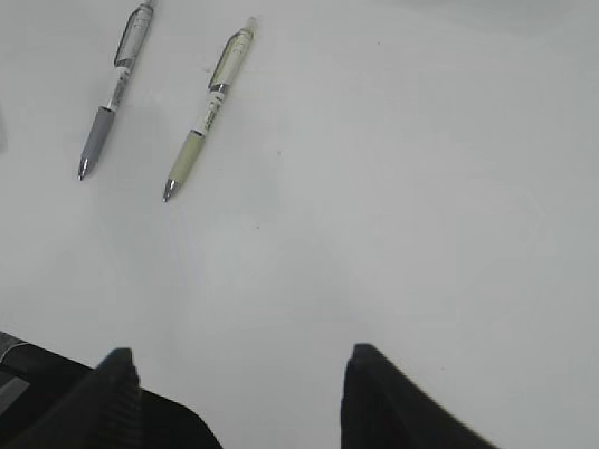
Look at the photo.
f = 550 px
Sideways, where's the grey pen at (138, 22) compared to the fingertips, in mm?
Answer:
About 67 mm left.
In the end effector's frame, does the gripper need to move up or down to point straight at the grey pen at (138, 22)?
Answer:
To aim directly at the grey pen at (138, 22), the end effector must shift, in its own frame, up.
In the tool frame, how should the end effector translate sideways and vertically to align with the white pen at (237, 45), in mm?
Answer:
It's 6 mm right and 41 mm up in the gripper's frame.
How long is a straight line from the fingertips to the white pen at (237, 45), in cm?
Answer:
Around 32.4 cm to the white pen at (237, 45).
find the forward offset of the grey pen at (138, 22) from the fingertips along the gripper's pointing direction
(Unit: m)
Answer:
I'd say 0.340 m.
